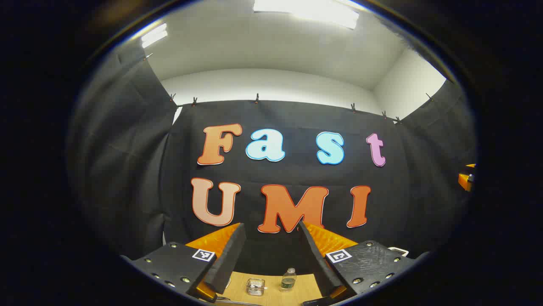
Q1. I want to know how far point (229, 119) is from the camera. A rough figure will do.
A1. ~27 in

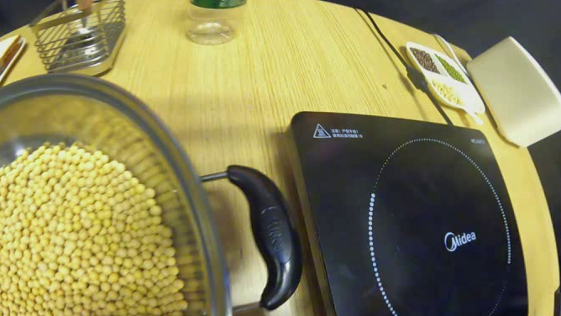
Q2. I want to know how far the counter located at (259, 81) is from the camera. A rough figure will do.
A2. ~9 in

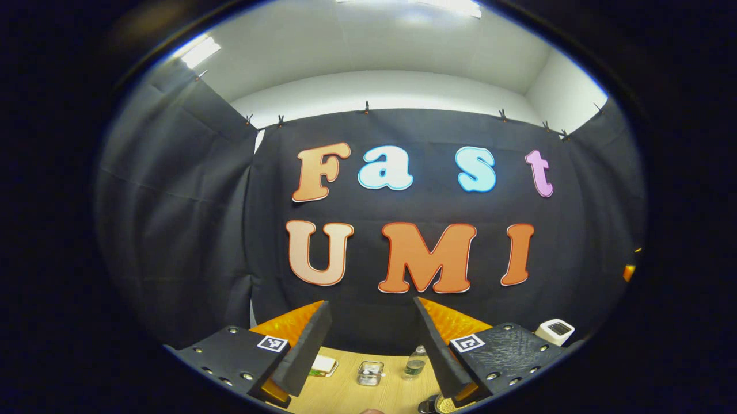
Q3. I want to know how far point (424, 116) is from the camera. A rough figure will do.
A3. ~21 in

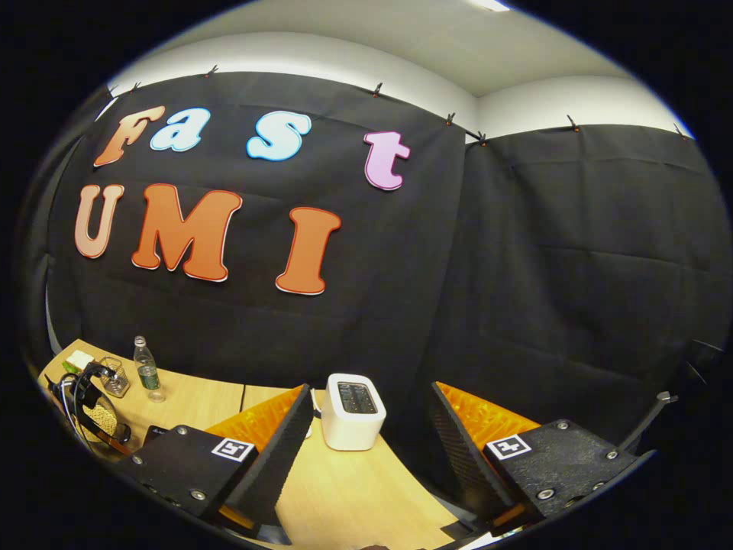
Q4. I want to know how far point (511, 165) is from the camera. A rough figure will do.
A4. ~29 in

